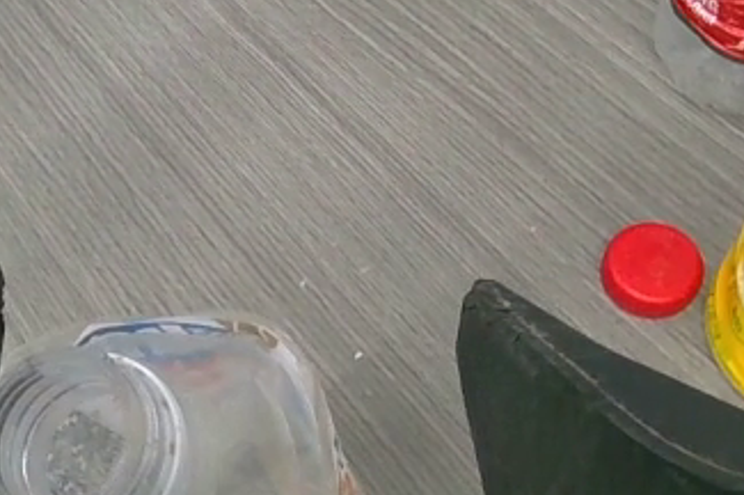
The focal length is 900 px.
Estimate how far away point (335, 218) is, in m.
0.343
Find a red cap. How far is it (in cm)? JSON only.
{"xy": [653, 269], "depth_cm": 29.6}
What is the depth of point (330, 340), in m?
0.322
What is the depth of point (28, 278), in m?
0.362
